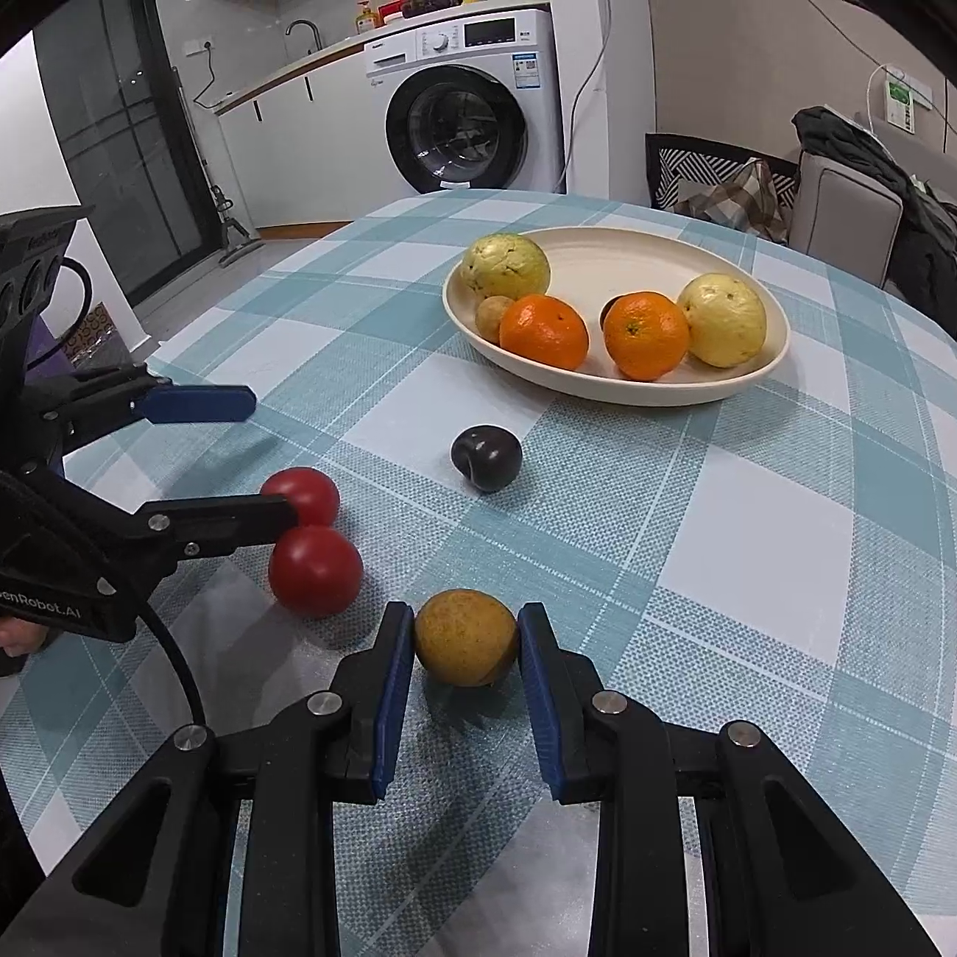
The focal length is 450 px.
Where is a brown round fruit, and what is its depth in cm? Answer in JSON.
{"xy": [464, 637], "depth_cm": 10.9}
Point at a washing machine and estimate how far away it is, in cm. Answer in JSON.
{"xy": [464, 126], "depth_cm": 110.5}
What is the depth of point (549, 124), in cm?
93.2
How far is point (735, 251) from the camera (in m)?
0.319
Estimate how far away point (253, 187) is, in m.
1.798
